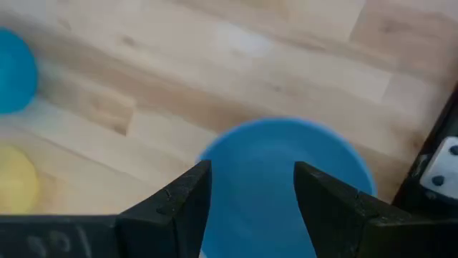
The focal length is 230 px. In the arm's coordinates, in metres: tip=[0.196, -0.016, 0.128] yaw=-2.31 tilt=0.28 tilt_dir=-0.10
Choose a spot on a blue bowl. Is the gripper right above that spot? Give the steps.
Blue bowl: at (18, 67)
Spot straight below the gripper: (264, 133)
Gap right in the image ≈ -0.283 m
Gap up in the image ≈ 0.068 m
Image right, in the arm's axes = (cos(yaw), sin(yaw)) = (cos(-2.31), sin(-2.31)) = (-0.674, -0.739)
Image up, in the arm's axes = (-sin(yaw), cos(yaw)) = (0.739, -0.674)
Move = gap right · image right + gap up · image up = -0.283 · (-0.674, -0.739) + 0.068 · (0.739, -0.674) = (0.241, 0.163) m
New position = tip + move = (0.196, -0.016) + (0.241, 0.163) = (0.437, 0.147) m
Length of the move = √(0.241² + 0.163²) = 0.291 m
Lined up (within 0.02 m)? 0.291 ≥ 0.02, so no
